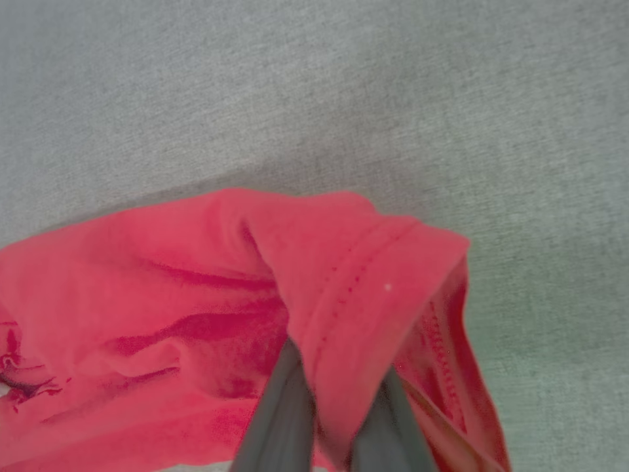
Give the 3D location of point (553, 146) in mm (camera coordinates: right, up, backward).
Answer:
(103, 39, -132)

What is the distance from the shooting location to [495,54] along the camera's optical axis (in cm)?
14.2

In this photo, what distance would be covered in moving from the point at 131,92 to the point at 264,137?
10.3 centimetres

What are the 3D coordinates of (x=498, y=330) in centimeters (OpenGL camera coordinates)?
(8.0, -4.1, -13.5)

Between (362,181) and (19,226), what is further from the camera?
(19,226)

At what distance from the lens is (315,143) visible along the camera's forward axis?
6.39 inches

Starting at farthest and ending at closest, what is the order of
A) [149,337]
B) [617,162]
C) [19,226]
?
[19,226]
[149,337]
[617,162]

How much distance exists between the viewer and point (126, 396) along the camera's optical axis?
168 millimetres

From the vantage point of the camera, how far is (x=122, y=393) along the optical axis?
0.556 feet

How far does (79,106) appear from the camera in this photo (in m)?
0.22

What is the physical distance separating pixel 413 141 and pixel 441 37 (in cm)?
5.3

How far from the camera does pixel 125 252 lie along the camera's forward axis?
0.534ft

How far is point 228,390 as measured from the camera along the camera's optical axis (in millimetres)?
139

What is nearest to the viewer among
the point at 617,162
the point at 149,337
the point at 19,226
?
the point at 617,162

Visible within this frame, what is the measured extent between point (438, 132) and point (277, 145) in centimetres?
7.9

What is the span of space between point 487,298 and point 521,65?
106 millimetres

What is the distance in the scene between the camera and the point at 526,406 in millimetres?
131

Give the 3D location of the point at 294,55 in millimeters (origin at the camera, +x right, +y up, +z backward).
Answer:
(-10, 96, -170)

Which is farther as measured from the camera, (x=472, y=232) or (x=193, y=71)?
(x=193, y=71)

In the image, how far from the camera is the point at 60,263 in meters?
0.17

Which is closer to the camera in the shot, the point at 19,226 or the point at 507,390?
the point at 507,390

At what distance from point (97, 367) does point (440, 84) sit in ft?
0.73

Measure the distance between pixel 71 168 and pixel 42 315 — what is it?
0.10 metres
